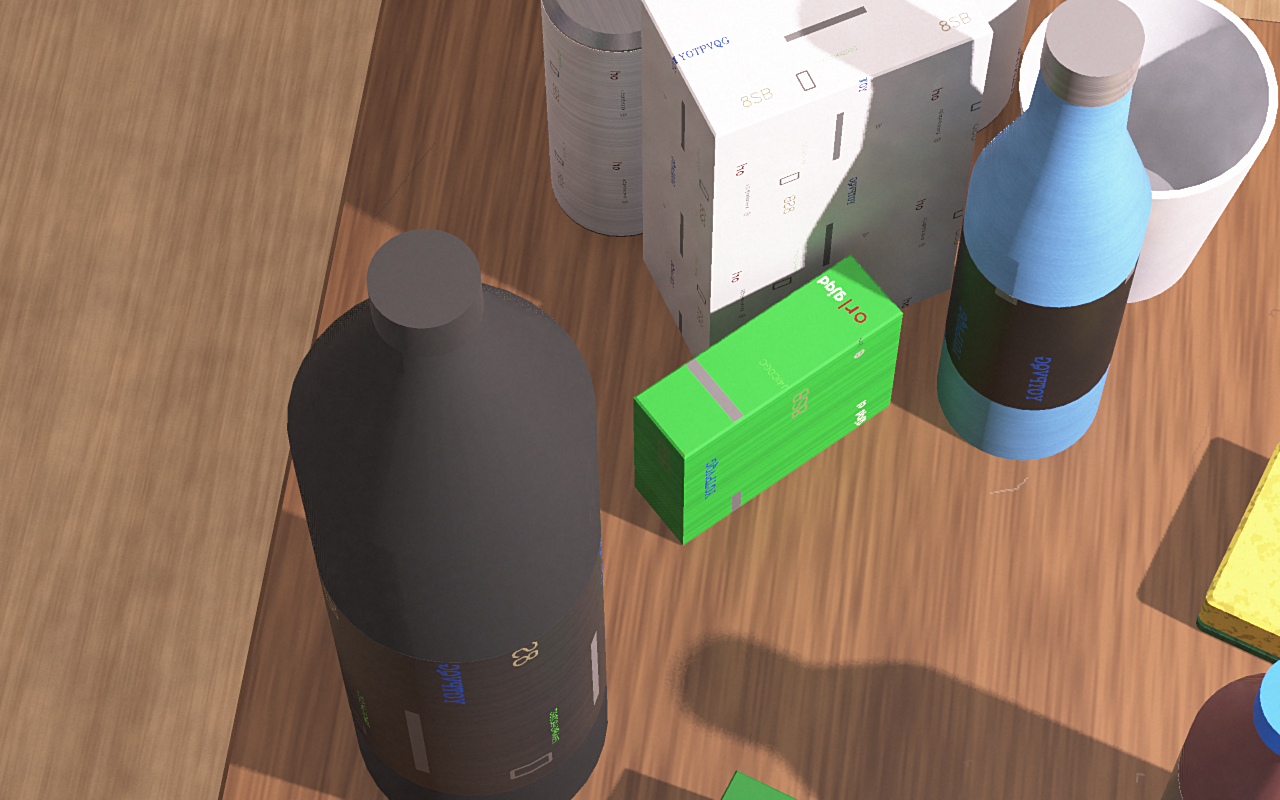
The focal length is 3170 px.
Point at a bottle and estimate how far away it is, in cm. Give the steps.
Pixel: (457, 529)
Endpoints: (307, 522), (599, 510)
Size in the image = √((599 - 307)² + (522 - 510)²) = 292 px
Physical size ≈ 8.6 cm
Depth = focal length · physical size / size in the image = 3170 · 8.6 / 292 = 93.4 cm
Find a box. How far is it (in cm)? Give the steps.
Pixel: (765, 399)
Endpoints: (635, 487), (898, 308)
Size in the image = √((898 - 635)² + (487 - 308)²) = 318 px
Physical size ≈ 11.7 cm
Depth = focal length · physical size / size in the image = 3170 · 11.7 / 318 = 116.6 cm
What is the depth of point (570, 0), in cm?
108.4
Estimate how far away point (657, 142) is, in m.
1.094
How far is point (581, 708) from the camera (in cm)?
103.4
